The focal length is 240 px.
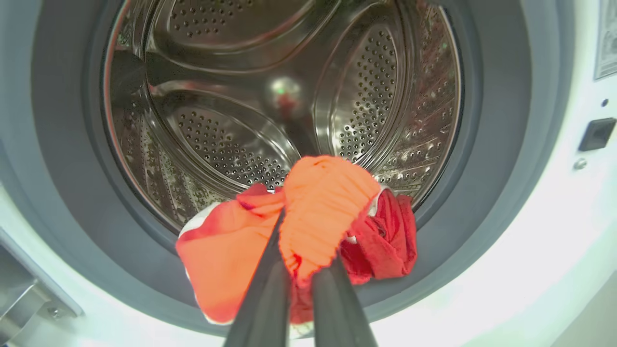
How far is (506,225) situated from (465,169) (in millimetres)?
54

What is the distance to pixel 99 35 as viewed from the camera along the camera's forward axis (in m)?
0.138

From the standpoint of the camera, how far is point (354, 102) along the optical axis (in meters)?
0.461

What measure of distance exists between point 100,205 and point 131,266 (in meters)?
0.050

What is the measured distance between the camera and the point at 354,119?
18.84 inches

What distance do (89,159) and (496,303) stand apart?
375 mm

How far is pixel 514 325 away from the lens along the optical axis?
23.8 centimetres

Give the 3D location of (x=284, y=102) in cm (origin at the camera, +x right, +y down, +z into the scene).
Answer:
(-5.0, -16.8, 46.6)

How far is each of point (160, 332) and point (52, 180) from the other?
15.4 cm

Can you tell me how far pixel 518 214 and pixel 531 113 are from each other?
0.285ft

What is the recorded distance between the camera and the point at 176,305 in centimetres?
18.9

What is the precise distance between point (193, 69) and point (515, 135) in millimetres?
481

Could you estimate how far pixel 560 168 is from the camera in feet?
0.526

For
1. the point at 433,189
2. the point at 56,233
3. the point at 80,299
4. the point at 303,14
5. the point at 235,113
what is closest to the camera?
the point at 56,233

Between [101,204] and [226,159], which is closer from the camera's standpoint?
[101,204]

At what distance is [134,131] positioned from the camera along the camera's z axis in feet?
1.228

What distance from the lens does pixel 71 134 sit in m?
0.137

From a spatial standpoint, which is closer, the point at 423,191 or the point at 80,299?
the point at 80,299

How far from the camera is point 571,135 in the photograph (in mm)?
147

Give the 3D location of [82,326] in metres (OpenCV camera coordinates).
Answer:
(-0.191, 0.117, 0.184)

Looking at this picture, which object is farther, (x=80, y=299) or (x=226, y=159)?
(x=226, y=159)

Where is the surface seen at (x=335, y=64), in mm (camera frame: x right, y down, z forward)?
(47, -224, 426)

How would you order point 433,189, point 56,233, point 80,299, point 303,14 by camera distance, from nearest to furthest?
point 56,233 < point 80,299 < point 433,189 < point 303,14
